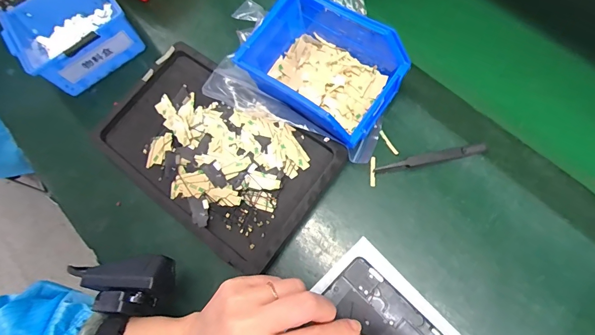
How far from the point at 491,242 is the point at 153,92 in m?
0.406

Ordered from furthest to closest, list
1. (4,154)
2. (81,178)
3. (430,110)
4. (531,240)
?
1. (4,154)
2. (81,178)
3. (430,110)
4. (531,240)

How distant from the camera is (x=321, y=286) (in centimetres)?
33.6

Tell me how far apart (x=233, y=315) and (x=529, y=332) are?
261mm

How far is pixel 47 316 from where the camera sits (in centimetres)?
28.6

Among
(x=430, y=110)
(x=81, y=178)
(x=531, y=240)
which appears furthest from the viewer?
(x=81, y=178)

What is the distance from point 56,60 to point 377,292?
0.441 metres

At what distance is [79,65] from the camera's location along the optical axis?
44.5cm

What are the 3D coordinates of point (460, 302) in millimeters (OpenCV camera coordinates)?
(148, 122, 322)

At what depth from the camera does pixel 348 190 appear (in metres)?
0.362

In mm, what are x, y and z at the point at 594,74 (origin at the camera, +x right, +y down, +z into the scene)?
(330, -104, 395)

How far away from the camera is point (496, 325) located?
0.313 metres

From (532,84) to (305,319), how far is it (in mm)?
369

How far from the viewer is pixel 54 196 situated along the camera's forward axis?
41.6 centimetres

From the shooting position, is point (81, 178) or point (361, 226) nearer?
point (361, 226)

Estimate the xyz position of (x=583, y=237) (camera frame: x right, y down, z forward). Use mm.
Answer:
(262, 64, 325)

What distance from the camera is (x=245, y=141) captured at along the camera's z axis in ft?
1.235

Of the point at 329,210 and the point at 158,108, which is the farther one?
the point at 158,108

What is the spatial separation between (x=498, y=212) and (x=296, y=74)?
250 mm

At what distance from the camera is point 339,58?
388 millimetres

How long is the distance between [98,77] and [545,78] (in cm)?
55.2

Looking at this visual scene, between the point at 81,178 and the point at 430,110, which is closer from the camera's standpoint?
the point at 430,110

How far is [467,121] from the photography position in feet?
1.210
